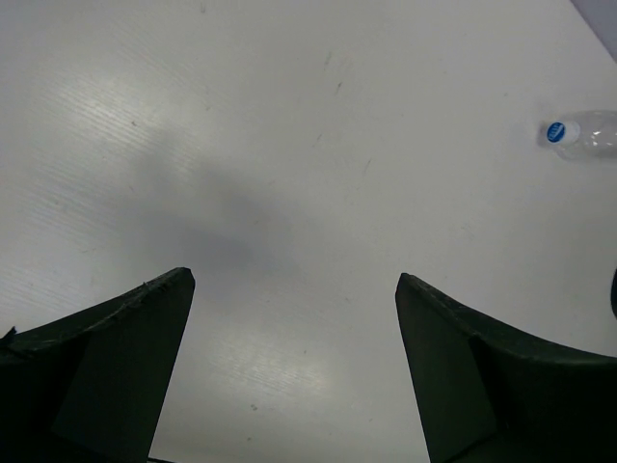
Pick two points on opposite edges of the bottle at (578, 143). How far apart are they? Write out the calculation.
Real size: about 6.6 cm
Endpoints: (578, 112), (578, 160)
Size in pixels = 160 - 112 = 48 px
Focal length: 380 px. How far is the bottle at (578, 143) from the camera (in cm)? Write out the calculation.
Depth = focal length * real size / size in pixels = 380 * 6.6 / 48 = 52.2 cm
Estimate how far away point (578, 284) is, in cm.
58.5
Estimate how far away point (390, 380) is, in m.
0.49
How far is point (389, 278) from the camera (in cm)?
45.3
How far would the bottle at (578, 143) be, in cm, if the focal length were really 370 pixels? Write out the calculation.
Depth = focal length * real size / size in pixels = 370 * 6.6 / 48 = 50.9 cm
